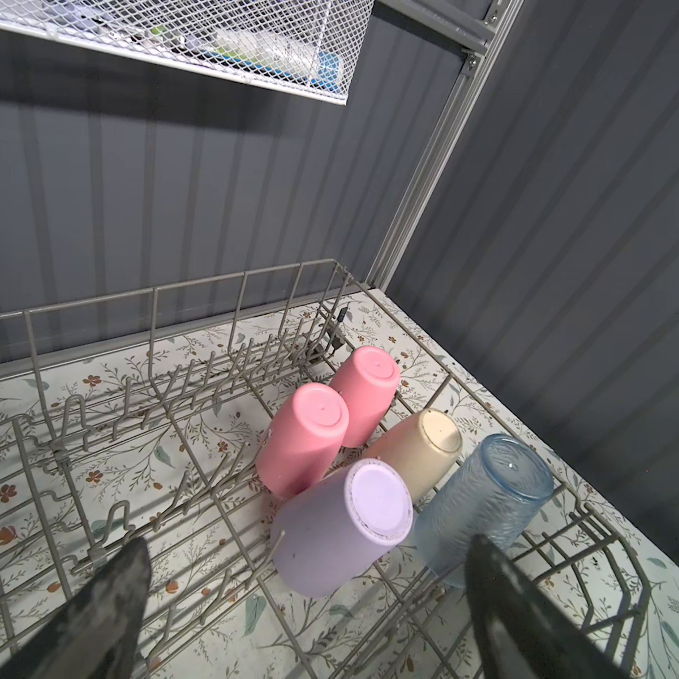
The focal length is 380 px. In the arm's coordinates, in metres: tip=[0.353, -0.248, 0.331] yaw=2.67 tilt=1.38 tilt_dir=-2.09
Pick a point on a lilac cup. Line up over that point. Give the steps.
Lilac cup: pixel (346, 519)
Where the gripper would land: below the image
Error right in the image ≈ 0.074 m
Error up in the image ≈ 0.099 m
Image right, in the arm's axes = (cos(yaw), sin(yaw)) = (cos(2.67), sin(2.67)) = (-0.891, 0.454)
Image up, in the arm's axes = (-sin(yaw), cos(yaw)) = (-0.454, -0.891)
Move = error right · image right + error up · image up = 0.074 · (-0.891, 0.454) + 0.099 · (-0.454, -0.891) = (-0.111, -0.055) m
Goal = tip + move = (0.353, -0.248) + (-0.111, -0.055) = (0.242, -0.303) m
Length of the move = √((-0.111)² + (-0.055)²) = 0.124 m
Lined up before the move (within 0.02 m)? 0.124 ≥ 0.02, so no
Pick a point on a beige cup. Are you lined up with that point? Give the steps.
Beige cup: pixel (417, 446)
Where the gripper would land: below the image
Error right in the image ≈ 0.167 m
Error up in the image ≈ 0.195 m
Image right, in the arm's axes = (cos(yaw), sin(yaw)) = (cos(2.67), sin(2.67)) = (-0.891, 0.454)
Image up, in the arm's axes = (-sin(yaw), cos(yaw)) = (-0.454, -0.891)
Move = error right · image right + error up · image up = 0.167 · (-0.891, 0.454) + 0.195 · (-0.454, -0.891) = (-0.237, -0.098) m
Goal = tip + move = (0.353, -0.248) + (-0.237, -0.098) = (0.116, -0.346) m
Length of the move = √((-0.237)² + (-0.098)²) = 0.256 m
Lined up (within 0.02 m)? 0.256 ≥ 0.02, so no
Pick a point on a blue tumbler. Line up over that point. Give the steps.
Blue tumbler: pixel (493, 496)
Where the gripper would land: below the image
Error right in the image ≈ 0.213 m
Error up in the image ≈ 0.138 m
Image right, in the arm's axes = (cos(yaw), sin(yaw)) = (cos(2.67), sin(2.67)) = (-0.891, 0.454)
Image up, in the arm's axes = (-sin(yaw), cos(yaw)) = (-0.454, -0.891)
Move = error right · image right + error up · image up = 0.213 · (-0.891, 0.454) + 0.138 · (-0.454, -0.891) = (-0.252, -0.026) m
Goal = tip + move = (0.353, -0.248) + (-0.252, -0.026) = (0.101, -0.274) m
Length of the move = √((-0.252)² + (-0.026)²) = 0.253 m
Lined up before the move (within 0.02 m)? 0.253 ≥ 0.02, so no
